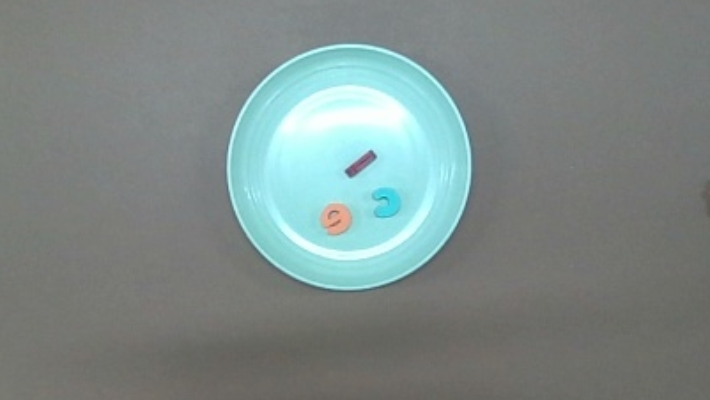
The physical width of the green plate @ (349, 144) comes out to 196 mm.
The range from the camera to the green plate @ (349, 144) is 570 mm.
